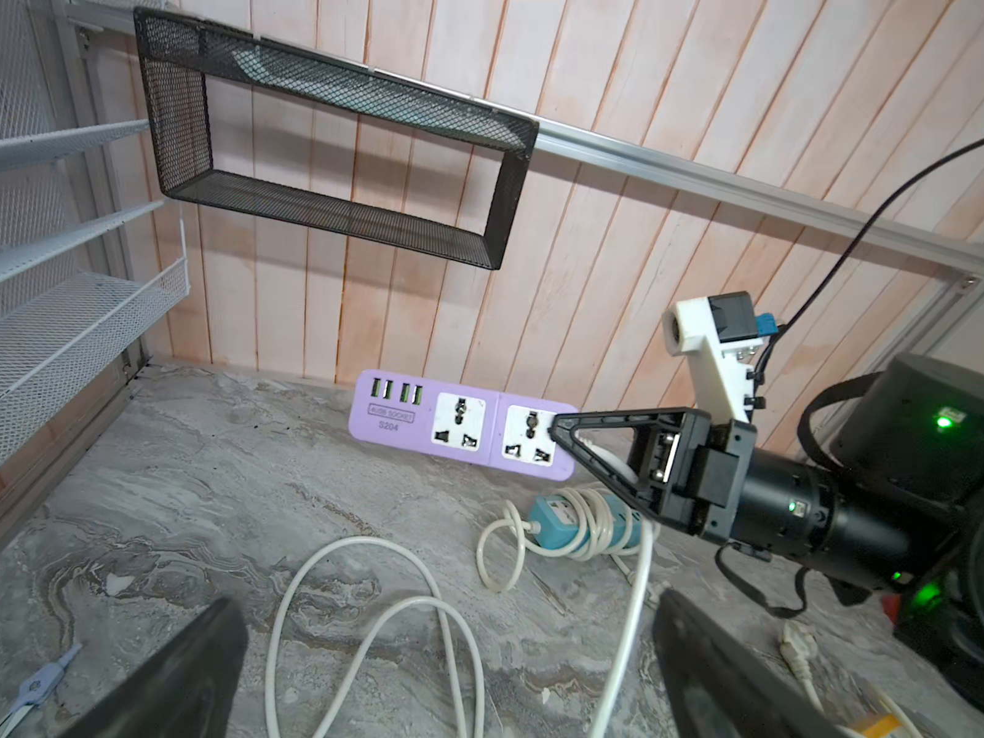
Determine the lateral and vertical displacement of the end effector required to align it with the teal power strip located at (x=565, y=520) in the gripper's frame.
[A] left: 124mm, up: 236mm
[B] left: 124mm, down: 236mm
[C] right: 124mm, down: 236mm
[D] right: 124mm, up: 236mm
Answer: [C] right: 124mm, down: 236mm
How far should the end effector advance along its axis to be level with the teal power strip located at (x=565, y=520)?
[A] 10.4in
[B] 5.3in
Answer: [A] 10.4in
